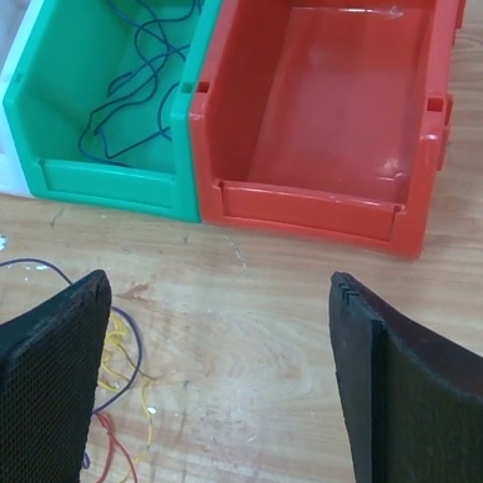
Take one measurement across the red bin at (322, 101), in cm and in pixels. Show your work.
Actual span: about 12.1 cm
Edges: (209, 49), (447, 90)
Span in the image = sqrt((447 - 209)^2 + (90 - 49)^2) = 242 px
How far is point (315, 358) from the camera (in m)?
0.292
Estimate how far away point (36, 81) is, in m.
0.323
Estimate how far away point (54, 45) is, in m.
0.332
